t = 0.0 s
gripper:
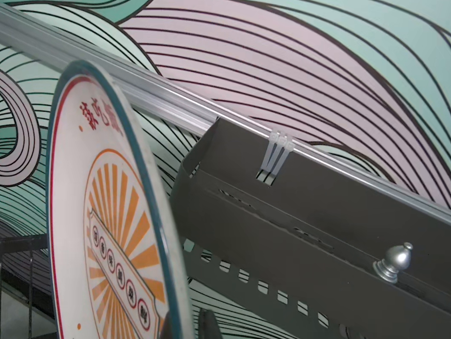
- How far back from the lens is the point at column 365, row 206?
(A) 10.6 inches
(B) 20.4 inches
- A
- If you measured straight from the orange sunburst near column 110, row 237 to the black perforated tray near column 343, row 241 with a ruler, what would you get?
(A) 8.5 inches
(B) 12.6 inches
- A
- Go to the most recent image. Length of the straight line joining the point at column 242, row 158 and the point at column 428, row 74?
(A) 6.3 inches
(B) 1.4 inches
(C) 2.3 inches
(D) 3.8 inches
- A
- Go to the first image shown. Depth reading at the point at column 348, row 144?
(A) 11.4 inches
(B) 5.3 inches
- A
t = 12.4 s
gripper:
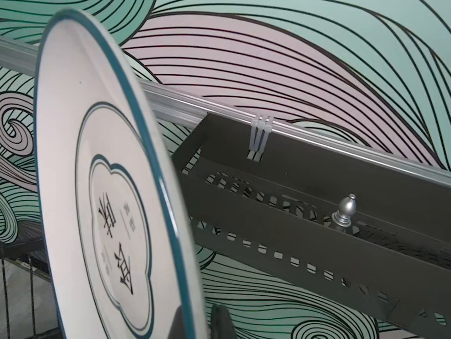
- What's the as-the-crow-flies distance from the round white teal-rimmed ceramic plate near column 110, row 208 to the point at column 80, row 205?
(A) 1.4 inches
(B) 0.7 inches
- A
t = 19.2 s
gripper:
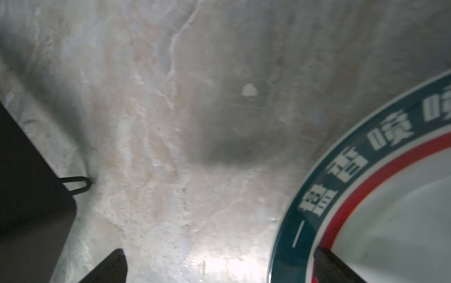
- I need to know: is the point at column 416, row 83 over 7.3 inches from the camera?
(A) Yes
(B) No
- B
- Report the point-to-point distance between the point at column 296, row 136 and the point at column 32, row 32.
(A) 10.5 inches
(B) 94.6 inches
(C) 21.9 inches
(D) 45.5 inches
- A
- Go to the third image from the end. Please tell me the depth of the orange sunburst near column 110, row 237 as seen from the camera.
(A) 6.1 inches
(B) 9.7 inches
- A
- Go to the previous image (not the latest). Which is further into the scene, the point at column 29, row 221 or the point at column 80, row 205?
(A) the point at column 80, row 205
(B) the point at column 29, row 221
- B
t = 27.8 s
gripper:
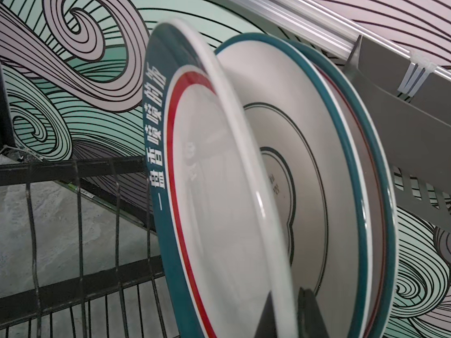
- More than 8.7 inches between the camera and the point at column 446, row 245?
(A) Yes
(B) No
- A
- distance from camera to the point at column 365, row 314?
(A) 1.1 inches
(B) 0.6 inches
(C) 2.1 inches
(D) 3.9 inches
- D
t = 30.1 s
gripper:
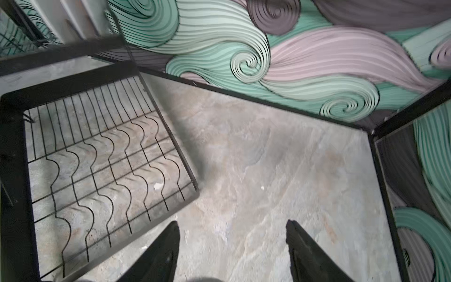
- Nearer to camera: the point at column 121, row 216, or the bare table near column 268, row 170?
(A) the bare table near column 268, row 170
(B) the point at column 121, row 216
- B
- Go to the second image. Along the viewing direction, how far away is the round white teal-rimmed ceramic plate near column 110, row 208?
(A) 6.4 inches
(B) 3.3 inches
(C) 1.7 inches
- A
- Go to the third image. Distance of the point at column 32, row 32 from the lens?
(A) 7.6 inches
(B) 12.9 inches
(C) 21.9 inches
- A
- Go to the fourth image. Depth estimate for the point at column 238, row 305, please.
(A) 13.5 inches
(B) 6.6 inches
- B
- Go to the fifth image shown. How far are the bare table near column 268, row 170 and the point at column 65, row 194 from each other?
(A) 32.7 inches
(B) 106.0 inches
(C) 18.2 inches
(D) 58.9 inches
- C
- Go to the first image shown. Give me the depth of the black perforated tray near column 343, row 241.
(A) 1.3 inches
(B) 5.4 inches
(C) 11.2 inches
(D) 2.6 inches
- C
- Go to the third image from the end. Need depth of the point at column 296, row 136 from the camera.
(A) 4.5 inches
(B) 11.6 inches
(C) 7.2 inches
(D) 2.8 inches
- A
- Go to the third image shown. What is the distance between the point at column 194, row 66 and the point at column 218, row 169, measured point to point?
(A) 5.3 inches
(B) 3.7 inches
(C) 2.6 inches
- C
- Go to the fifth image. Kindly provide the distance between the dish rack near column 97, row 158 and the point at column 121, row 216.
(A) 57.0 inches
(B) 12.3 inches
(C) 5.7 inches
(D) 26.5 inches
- C
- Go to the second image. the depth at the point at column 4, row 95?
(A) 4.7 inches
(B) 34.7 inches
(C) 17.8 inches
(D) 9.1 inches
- C
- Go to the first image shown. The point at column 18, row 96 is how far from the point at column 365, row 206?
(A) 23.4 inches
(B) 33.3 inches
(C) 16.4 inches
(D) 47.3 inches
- C
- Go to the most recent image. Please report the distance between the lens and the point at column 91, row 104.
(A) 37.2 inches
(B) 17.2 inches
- B
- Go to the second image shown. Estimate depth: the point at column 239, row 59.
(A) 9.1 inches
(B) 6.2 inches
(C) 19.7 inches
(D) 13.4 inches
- D
